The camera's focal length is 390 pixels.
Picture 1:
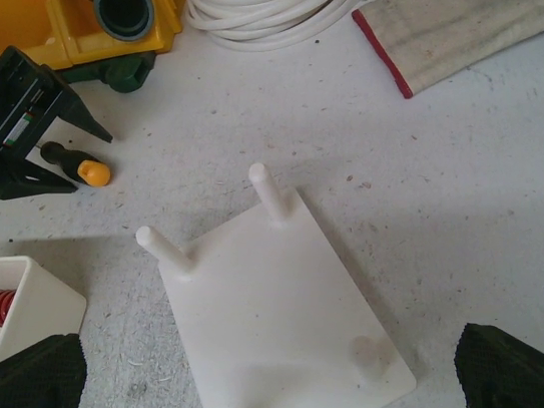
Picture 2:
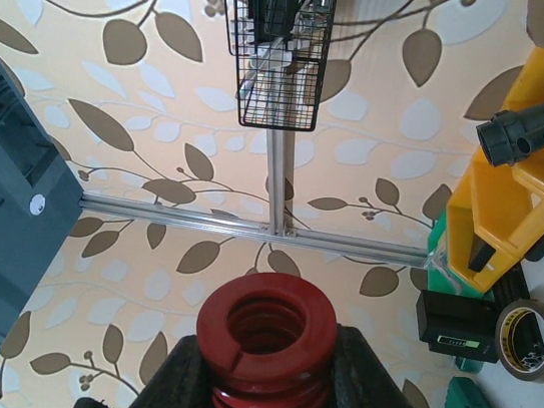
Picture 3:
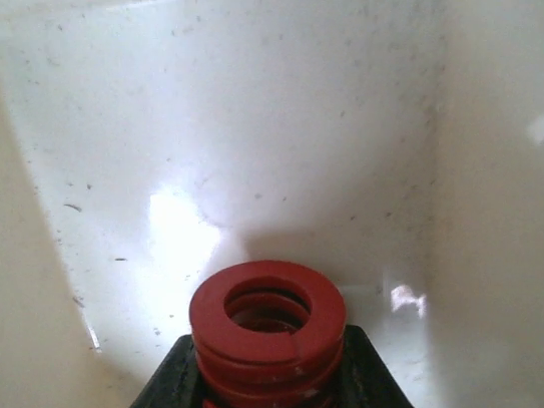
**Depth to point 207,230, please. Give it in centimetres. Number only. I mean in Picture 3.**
8.9

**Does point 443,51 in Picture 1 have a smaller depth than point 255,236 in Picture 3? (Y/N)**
N

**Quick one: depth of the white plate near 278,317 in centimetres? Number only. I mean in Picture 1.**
25.0

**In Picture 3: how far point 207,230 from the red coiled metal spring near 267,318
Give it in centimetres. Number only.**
2.4

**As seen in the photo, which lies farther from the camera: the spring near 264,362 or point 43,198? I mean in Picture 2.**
point 43,198

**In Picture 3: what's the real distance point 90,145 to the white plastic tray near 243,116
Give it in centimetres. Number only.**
3.4

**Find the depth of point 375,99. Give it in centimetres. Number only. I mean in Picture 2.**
60.0

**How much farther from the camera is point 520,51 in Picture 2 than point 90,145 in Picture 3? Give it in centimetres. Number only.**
42.1

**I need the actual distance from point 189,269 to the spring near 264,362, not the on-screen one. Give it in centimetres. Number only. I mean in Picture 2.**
83.8

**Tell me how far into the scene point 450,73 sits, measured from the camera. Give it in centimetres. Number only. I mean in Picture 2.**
54.5

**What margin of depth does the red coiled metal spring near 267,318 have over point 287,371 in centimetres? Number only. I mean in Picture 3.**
2.3

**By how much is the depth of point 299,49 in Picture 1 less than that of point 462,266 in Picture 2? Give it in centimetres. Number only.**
25.4

